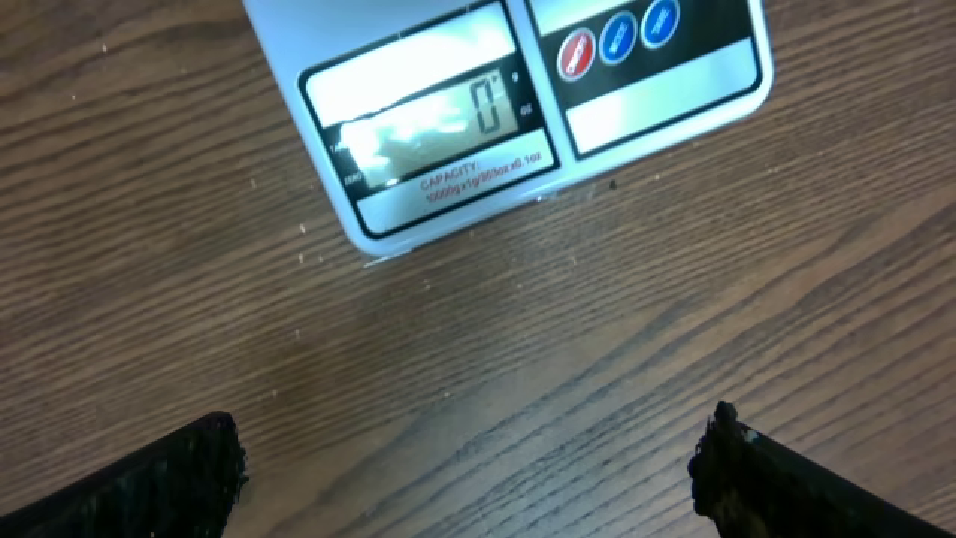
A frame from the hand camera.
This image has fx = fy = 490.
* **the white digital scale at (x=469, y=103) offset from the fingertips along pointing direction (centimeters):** 8.9
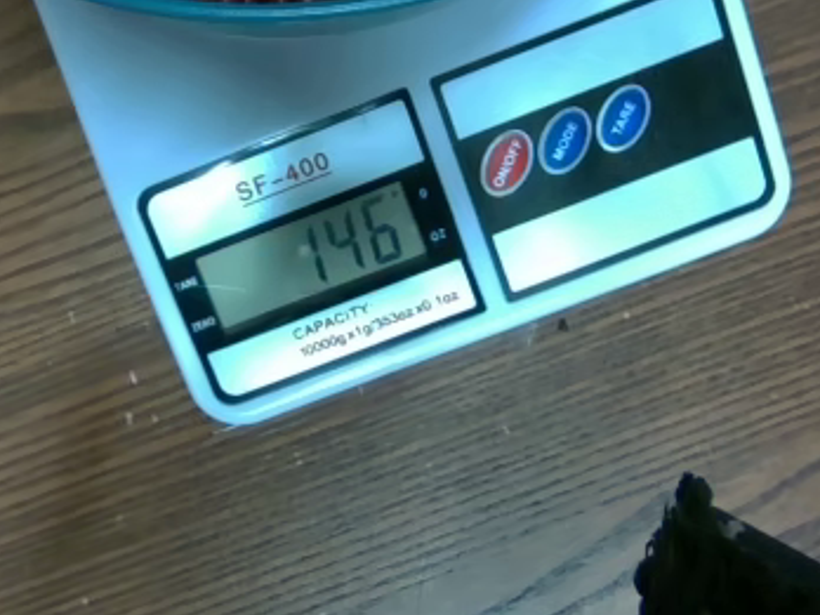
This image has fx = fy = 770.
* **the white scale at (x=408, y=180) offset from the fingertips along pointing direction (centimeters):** 9.9
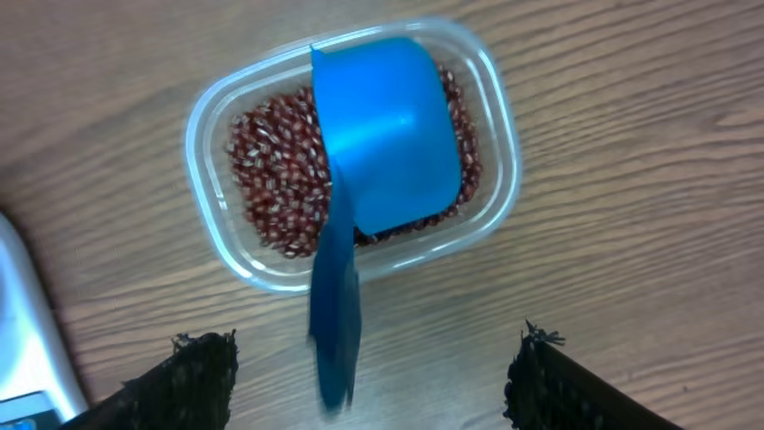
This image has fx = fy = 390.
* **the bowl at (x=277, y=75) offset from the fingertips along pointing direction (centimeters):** 12.7
